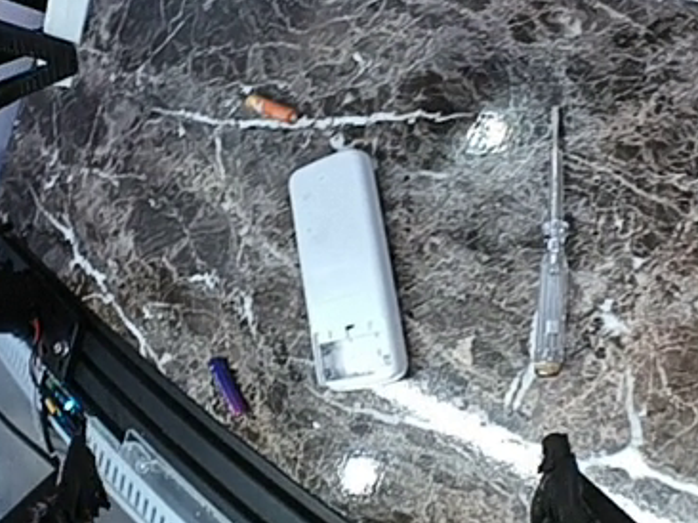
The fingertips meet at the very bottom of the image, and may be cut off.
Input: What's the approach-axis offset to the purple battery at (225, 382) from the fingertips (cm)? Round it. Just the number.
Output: 25
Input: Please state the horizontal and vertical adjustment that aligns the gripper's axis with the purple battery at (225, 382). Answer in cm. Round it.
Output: 6 to the left; 22 down
